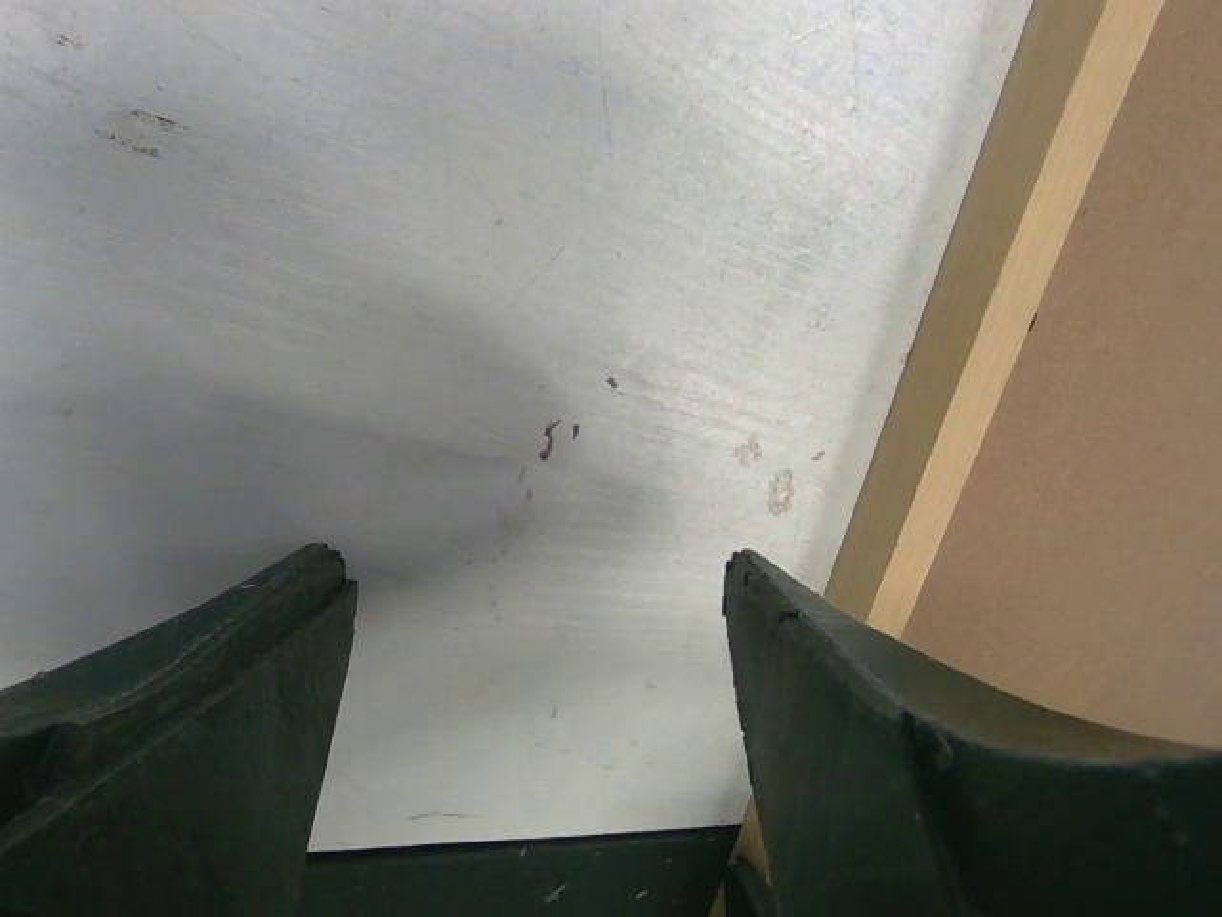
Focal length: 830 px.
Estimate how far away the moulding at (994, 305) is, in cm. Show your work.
Actual size: about 2.1 cm
Endpoints: (935, 281), (1032, 320)
Apparent size = sqrt((1032 - 935)^2 + (320 - 281)^2) = 105 px
Distance from the camera = focal length * actual size / apparent size = 830 * 2.1 / 105 = 16.6 cm
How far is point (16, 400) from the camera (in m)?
0.12
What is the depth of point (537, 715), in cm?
19.1
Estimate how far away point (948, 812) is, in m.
0.06
